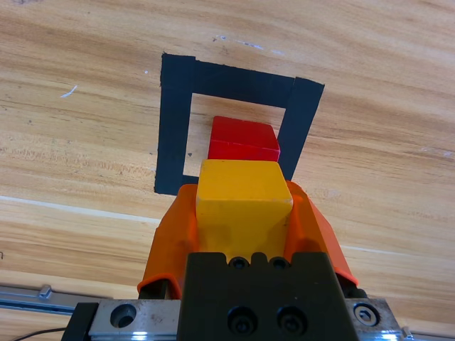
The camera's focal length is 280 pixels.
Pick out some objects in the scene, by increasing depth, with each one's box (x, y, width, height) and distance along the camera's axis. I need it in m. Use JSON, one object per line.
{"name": "red cube", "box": [208, 116, 72, 45], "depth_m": 0.158}
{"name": "black tape square", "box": [154, 54, 170, 141], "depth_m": 0.174}

